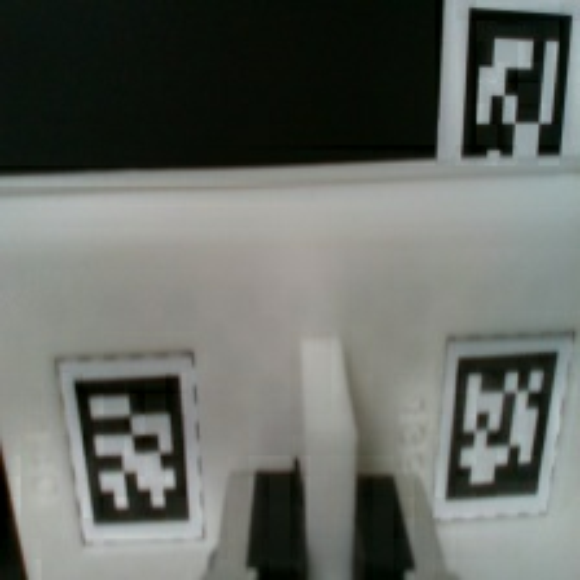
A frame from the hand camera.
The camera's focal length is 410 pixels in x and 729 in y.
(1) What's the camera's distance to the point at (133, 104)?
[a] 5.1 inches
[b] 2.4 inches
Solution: a
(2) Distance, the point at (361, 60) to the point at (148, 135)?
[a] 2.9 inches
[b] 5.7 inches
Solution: a
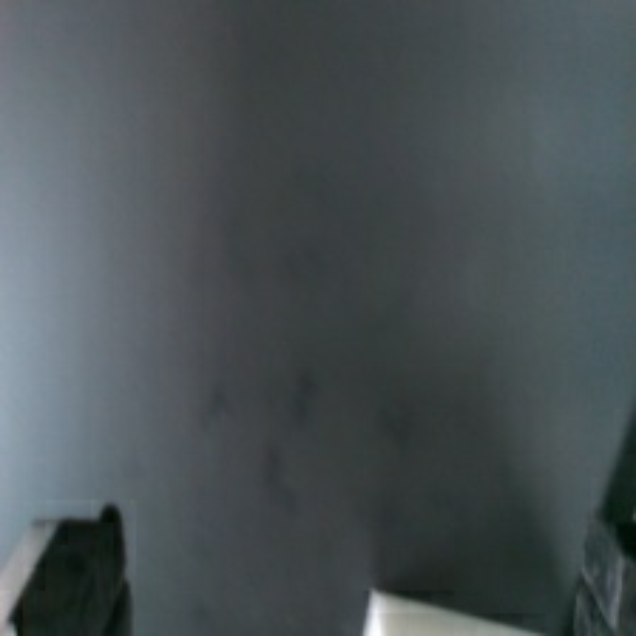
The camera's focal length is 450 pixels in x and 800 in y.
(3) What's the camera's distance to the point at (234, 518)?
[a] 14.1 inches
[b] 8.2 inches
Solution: b
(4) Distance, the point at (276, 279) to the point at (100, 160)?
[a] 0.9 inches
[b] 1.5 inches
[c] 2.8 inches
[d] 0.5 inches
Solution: c
